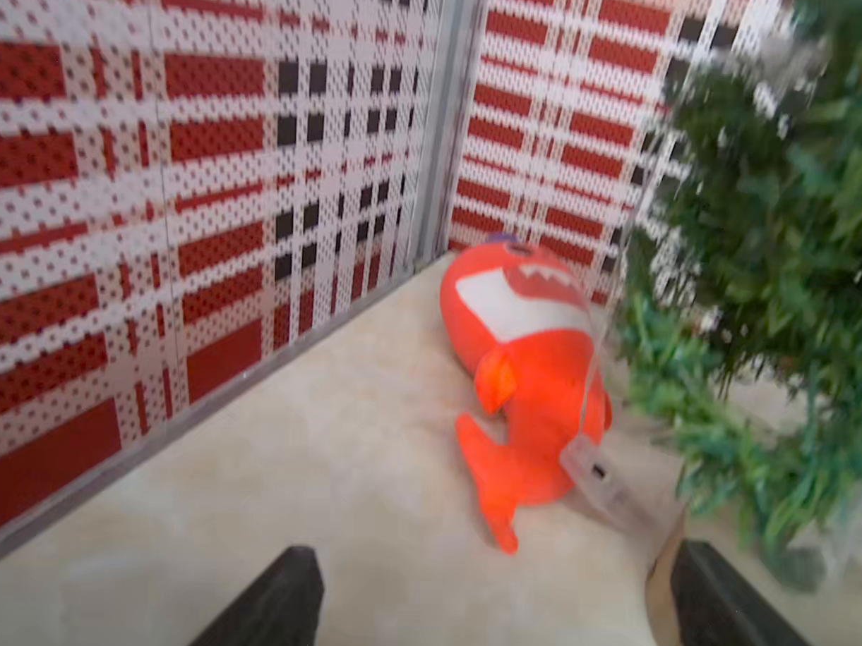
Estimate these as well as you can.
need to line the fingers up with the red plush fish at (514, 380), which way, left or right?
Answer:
right
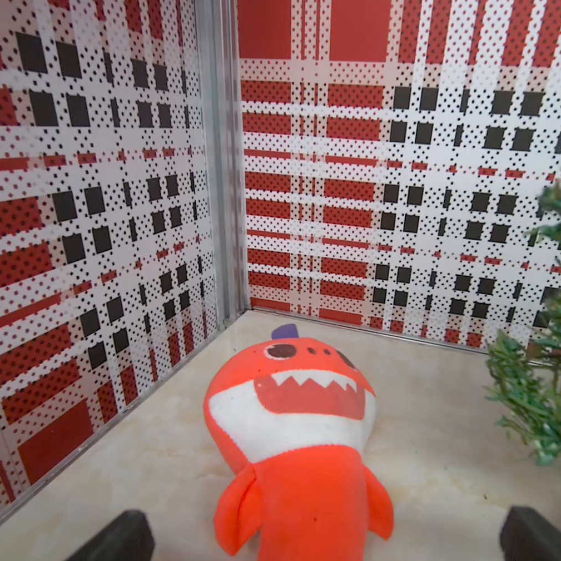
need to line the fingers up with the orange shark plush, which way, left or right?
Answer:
left
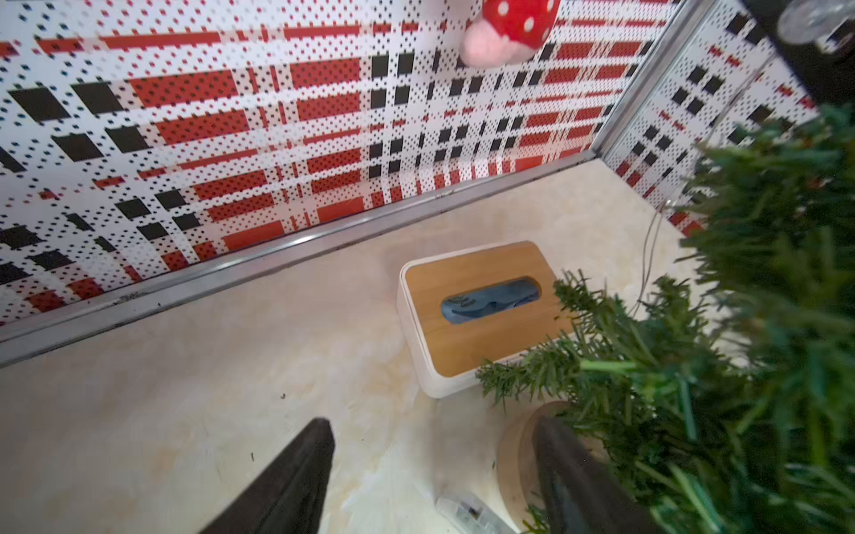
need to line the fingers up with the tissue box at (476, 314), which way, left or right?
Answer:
right
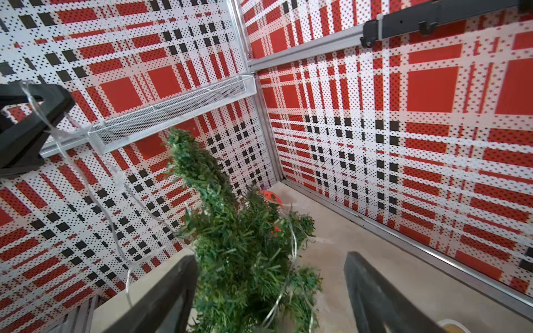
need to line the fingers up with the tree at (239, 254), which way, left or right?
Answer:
left
